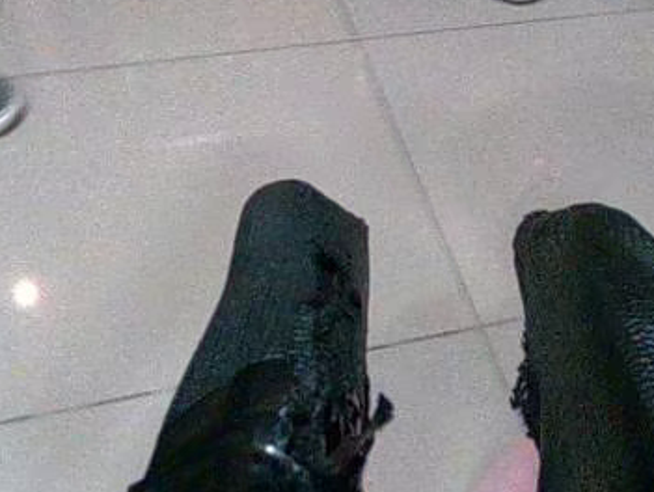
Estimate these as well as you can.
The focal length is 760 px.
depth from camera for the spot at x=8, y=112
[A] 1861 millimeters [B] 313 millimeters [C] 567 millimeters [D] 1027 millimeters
D
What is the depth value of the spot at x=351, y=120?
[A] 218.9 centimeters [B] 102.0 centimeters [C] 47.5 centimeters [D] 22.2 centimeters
B
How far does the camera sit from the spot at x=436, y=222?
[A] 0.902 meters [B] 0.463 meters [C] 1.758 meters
A
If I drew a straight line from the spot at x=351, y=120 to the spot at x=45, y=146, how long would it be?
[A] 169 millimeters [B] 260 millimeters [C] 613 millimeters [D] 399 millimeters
D
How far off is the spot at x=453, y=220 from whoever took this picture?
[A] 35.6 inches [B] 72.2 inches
A
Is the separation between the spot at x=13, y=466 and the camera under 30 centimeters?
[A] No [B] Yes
A
